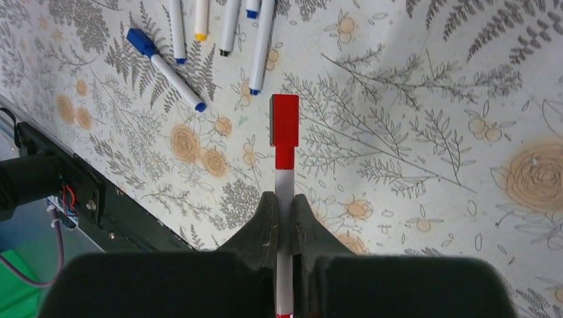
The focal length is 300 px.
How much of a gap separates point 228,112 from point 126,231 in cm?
25.1

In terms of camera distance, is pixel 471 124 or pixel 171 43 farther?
pixel 171 43

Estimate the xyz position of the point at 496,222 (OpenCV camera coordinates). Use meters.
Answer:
(0.139, 0.041, 0.187)

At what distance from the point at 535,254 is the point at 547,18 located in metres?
0.14

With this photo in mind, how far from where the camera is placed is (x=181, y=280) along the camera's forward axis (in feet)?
0.11

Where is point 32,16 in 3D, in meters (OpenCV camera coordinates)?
(-0.311, -0.179, 0.382)

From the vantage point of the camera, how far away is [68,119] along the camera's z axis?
0.40 metres

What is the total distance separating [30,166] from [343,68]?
42.3 cm

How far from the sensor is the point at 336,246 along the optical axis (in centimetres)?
8.3

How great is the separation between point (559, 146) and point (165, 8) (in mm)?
313

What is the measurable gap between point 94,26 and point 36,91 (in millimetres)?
177

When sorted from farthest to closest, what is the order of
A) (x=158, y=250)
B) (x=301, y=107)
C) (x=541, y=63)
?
(x=158, y=250) > (x=301, y=107) > (x=541, y=63)

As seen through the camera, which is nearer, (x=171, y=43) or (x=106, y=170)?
(x=171, y=43)

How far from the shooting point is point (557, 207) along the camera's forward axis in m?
0.17

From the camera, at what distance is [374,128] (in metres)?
0.21

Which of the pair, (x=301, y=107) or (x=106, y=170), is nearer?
(x=301, y=107)

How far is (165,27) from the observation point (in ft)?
0.92

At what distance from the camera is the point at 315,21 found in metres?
0.21

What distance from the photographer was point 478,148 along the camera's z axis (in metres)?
0.18

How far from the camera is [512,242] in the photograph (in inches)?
7.30

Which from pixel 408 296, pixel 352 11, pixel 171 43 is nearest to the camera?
pixel 408 296

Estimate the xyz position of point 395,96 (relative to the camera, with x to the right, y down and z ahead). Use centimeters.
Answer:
(7.6, -4.2, 19.9)

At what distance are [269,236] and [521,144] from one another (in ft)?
0.55
